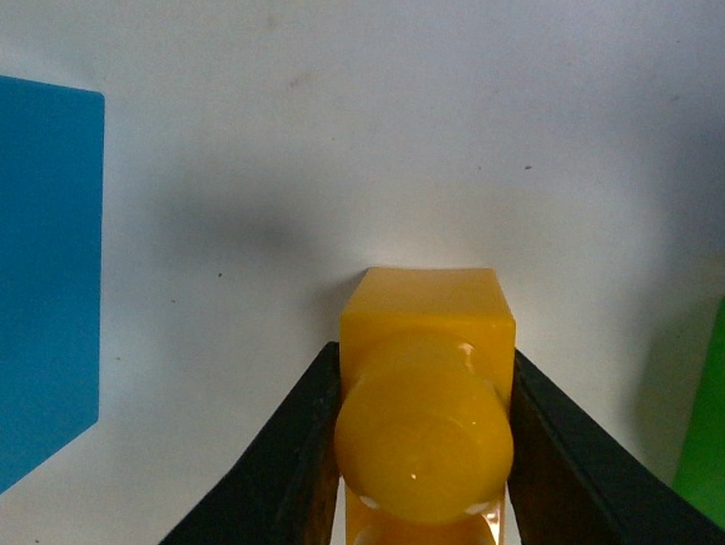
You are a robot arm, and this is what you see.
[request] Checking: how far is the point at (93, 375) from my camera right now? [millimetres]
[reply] 142 mm.
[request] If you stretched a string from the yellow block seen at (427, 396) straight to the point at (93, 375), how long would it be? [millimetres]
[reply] 111 mm.
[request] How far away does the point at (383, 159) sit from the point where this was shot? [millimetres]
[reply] 120 mm.
